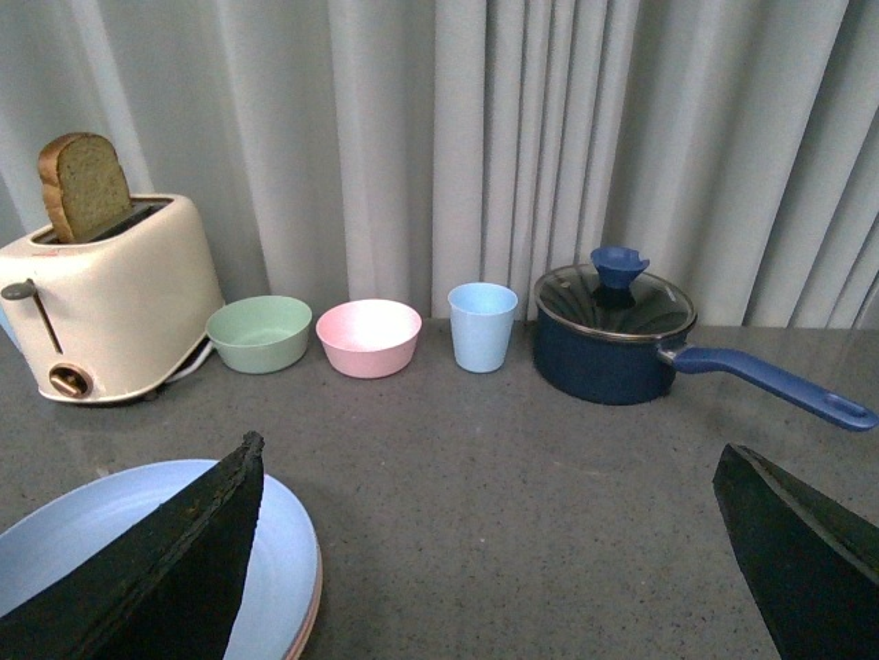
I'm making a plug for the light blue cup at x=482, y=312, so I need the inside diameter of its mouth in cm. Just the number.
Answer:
6.7
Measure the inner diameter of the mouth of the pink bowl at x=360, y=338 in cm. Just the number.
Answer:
11.1
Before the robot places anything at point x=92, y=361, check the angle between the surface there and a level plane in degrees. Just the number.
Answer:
89
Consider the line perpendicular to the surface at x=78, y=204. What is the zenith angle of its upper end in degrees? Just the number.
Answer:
90
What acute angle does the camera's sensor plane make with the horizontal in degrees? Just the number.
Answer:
61
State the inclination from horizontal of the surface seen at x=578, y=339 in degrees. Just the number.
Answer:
82
